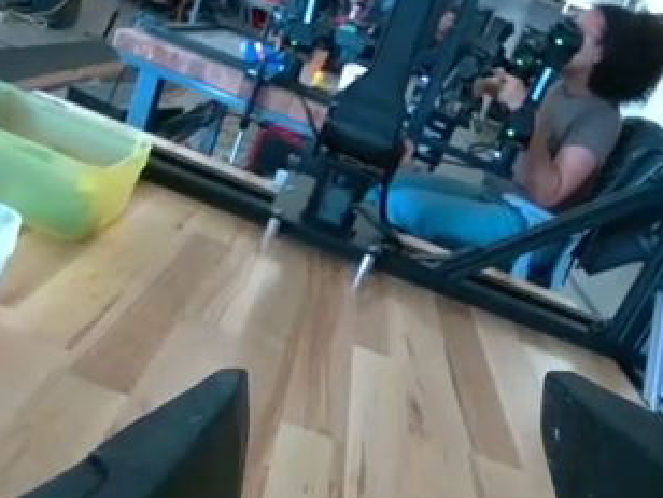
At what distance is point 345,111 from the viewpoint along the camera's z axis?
721 mm

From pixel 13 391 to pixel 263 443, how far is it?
0.449 feet

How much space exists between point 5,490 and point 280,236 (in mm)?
460

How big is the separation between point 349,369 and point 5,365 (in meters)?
0.241

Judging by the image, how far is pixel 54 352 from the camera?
0.403m

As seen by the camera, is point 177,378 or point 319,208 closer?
point 177,378

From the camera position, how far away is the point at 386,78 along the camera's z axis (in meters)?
0.707

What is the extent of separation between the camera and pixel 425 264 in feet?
2.483

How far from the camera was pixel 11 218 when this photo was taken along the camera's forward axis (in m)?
0.396

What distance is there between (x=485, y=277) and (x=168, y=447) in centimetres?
74.1

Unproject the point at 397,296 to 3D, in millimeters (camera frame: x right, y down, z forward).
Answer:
(66, 48, 700)

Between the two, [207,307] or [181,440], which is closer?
[181,440]

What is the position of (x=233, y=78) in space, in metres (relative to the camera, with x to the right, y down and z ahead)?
(-0.235, -0.409, 1.713)

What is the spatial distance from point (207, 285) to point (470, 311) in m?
0.310

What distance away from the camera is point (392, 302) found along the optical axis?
678 mm

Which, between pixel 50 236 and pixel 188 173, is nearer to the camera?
pixel 50 236

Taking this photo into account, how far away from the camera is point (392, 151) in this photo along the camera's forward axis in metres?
0.729

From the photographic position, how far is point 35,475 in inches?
12.32

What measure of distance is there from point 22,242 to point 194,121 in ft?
6.818

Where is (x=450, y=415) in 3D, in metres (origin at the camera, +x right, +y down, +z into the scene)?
(0.089, 0.124, 0.514)

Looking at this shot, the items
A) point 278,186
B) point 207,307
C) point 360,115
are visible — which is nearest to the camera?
point 207,307

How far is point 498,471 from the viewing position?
0.463m

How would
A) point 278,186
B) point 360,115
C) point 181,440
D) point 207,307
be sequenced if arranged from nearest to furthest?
point 181,440
point 207,307
point 360,115
point 278,186
